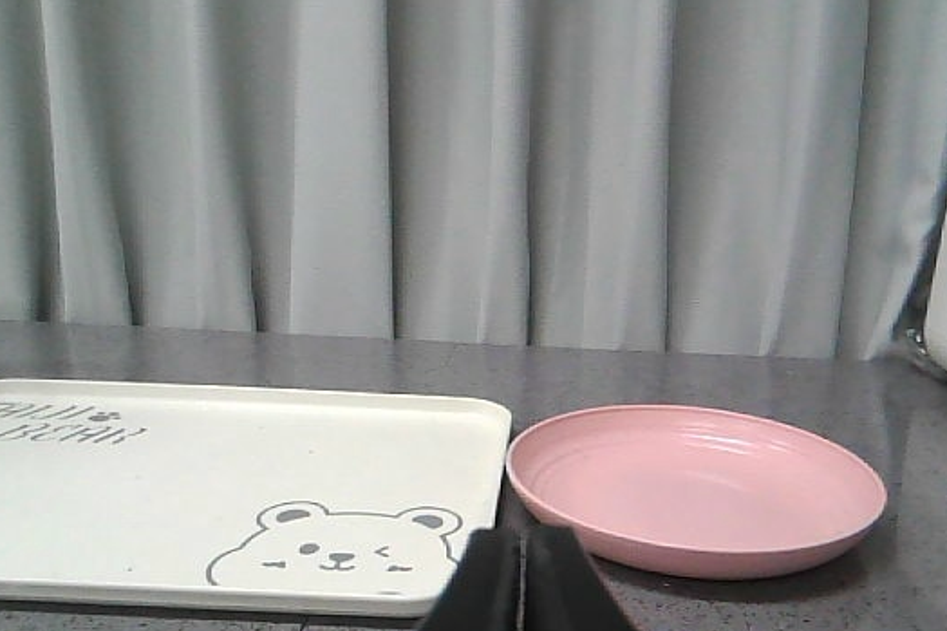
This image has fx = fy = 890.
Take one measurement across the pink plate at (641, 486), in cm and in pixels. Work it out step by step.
Physical size: about 18.9 cm
Opposite edges: (509, 473), (881, 510)
Size in pixels = sqrt((881 - 509)^2 + (510 - 473)^2) = 374 px
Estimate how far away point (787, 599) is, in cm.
41.2
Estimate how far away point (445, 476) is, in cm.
52.1
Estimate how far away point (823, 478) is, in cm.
50.1
